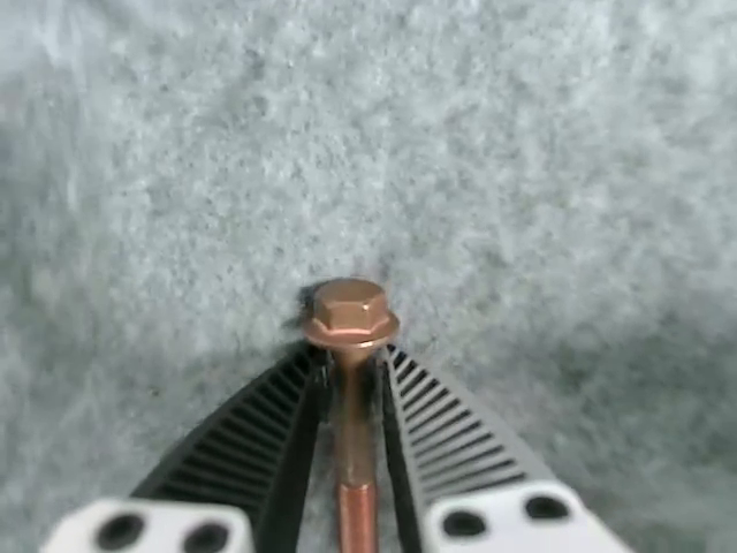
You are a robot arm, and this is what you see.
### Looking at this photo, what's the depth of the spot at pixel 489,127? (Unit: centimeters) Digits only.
10.2

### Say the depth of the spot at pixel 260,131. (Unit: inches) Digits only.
4.3

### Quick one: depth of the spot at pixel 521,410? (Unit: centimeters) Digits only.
11.8

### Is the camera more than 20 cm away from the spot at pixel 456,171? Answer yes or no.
No

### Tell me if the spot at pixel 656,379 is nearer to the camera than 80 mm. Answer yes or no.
No

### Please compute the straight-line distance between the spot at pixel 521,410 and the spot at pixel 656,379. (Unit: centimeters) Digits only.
2.9

